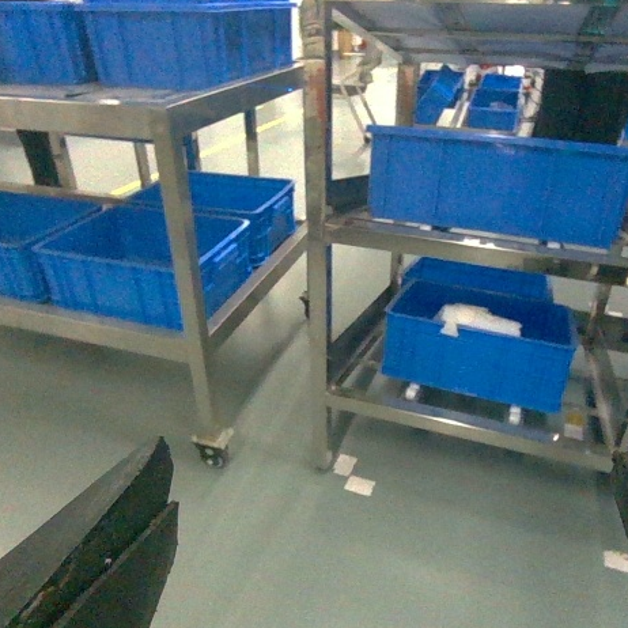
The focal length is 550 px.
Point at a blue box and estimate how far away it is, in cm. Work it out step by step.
Location: (559, 190)
Edge pixels: (372, 167), (627, 199)
Span in pixels = sqrt((627 - 372)^2 + (199 - 167)^2) = 257 px
True span: about 45.1 cm
Depth = focal length * true span / span in pixels = 550 * 45.1 / 257 = 96.5 cm
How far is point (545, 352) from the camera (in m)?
1.18
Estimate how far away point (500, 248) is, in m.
0.97
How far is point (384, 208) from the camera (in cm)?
107.2
